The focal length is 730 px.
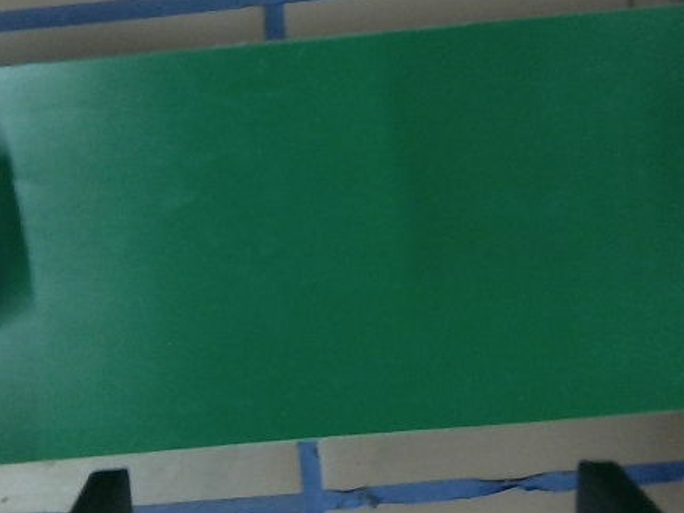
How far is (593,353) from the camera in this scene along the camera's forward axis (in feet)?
0.92

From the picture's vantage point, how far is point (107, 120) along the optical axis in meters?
0.27

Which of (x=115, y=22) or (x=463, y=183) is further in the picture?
(x=115, y=22)

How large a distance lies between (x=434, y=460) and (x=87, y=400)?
6.60 inches

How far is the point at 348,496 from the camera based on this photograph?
35.3 cm

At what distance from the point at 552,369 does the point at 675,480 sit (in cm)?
13.0

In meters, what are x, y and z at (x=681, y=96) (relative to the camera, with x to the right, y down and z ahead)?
(0.126, -0.060, 0.275)

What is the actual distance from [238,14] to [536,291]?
18.5 centimetres

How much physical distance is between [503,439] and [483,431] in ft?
0.03

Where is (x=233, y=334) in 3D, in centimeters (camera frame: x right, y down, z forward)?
(-4.1, 2.9, 27.3)

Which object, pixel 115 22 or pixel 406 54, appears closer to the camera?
pixel 406 54

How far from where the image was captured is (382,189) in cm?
27.3

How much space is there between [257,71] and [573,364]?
0.526ft

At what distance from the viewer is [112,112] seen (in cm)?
26.6

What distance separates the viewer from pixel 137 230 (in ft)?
0.88

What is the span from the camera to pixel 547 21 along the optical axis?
10.65 inches

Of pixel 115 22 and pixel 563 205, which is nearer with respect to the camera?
pixel 563 205

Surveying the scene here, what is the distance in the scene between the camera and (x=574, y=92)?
0.897 feet

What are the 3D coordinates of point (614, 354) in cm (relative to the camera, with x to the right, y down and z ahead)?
(10.1, 3.6, 27.9)

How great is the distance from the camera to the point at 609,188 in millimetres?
277
